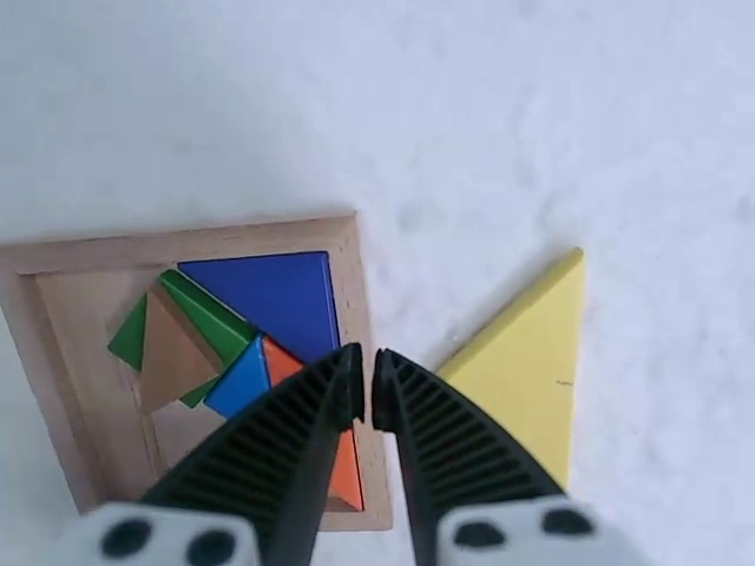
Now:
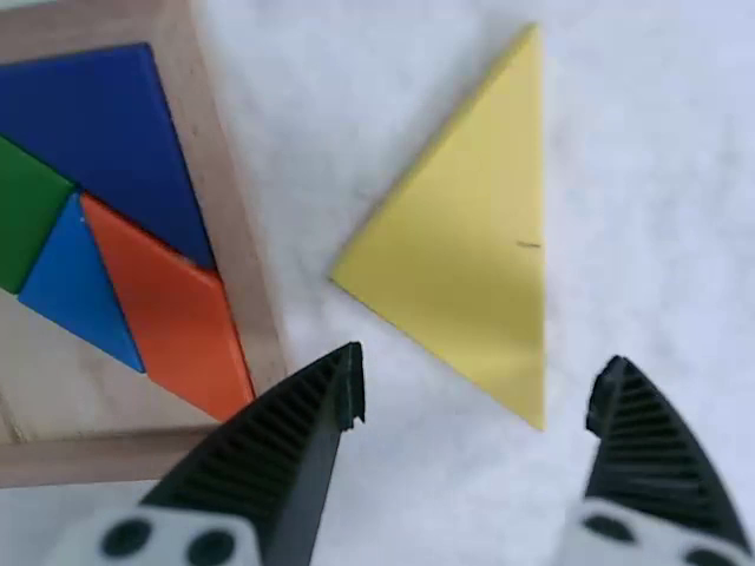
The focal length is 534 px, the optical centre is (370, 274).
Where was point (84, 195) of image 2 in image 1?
[266, 339]
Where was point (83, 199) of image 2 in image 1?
[264, 341]
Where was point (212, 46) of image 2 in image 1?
[364, 249]
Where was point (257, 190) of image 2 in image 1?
[381, 336]
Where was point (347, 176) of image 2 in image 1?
[445, 330]
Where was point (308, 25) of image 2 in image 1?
[429, 240]
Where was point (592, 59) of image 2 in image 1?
[616, 268]
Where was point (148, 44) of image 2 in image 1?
[327, 252]
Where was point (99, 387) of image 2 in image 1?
hidden
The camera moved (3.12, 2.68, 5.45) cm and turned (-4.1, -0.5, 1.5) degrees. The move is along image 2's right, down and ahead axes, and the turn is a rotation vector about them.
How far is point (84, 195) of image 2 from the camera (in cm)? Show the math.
In image 1: (266, 339)
Lens distortion: small
Corrected for the turn = (266, 339) rotated by (4.1, 0.5, -1.5) degrees = (273, 303)
Disparity in x = 273 - 84 = 189 px
Pixels from centre = 273 - 370 = -97 px
Depth = (focal length · move right - pixels from centre · move ahead) / disparity = (534 · 3.12 - (-97) · 5.45) / 189 = (1666.08 - (-528.65)) / 189 = 2194.73 / 189 = 11.6 cm
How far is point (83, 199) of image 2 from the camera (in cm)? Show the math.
In image 1: (264, 341)
Lens distortion: small
Corrected for the turn = (264, 341) rotated by (4.1, 0.5, -1.5) degrees = (271, 305)
Disparity in x = 271 - 83 = 188 px
Pixels from centre = 271 - 370 = -99 px
Depth = (focal length · move right - pixels from centre · move ahead) / disparity = (534 · 3.12 - (-99) · 5.45) / 188 = (1666.08 - (-539.55)) / 188 = 2205.63 / 188 = 11.7 cm
